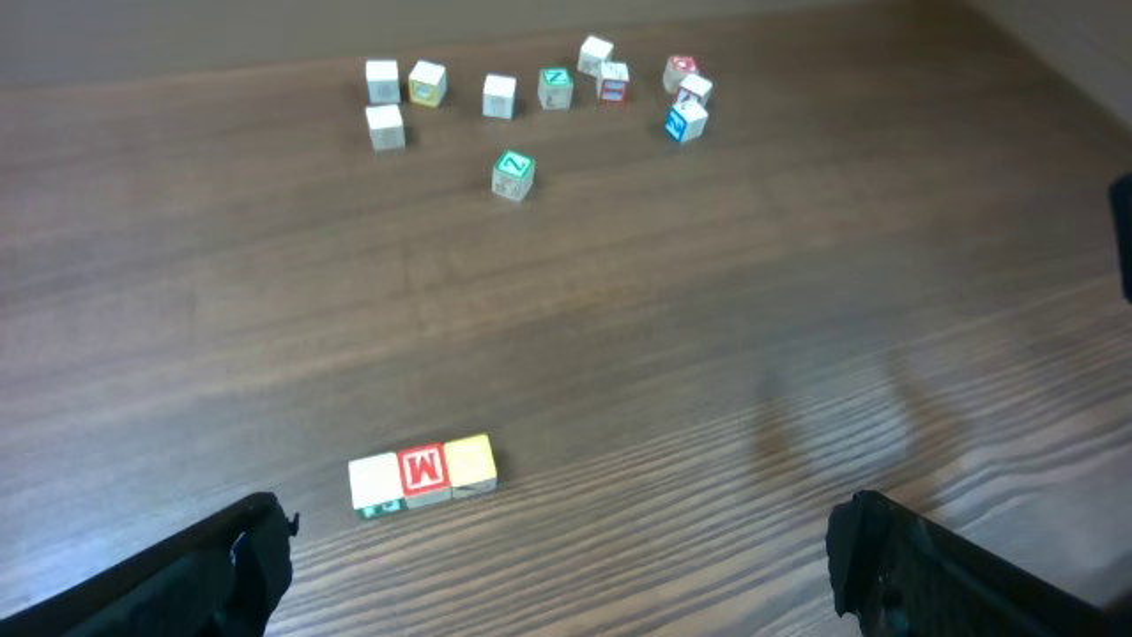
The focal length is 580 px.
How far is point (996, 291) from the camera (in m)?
0.563
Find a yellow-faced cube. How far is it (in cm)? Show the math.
Position in the image: (469, 459)
Edges: (464, 439), (477, 494)
Span in pixels = sqrt((477 - 464)**2 + (494 - 439)**2) = 57 px
Actual span ~ 3.7 cm
Depth = focal length * actual span / span in pixels = 580 * 3.7 / 57 = 37.6 cm
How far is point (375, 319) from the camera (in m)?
0.450
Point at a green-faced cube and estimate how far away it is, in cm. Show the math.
Position in the image: (513, 176)
Edges: (505, 197), (519, 155)
Span in pixels = sqrt((519 - 505)**2 + (197 - 155)**2) = 44 px
Actual span ~ 4.0 cm
Depth = focal length * actual span / span in pixels = 580 * 4.0 / 44 = 52.7 cm
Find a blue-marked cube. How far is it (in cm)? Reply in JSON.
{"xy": [685, 122], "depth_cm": 59.6}
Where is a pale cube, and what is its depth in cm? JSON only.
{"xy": [595, 53], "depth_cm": 62.9}
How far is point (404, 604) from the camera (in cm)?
35.1
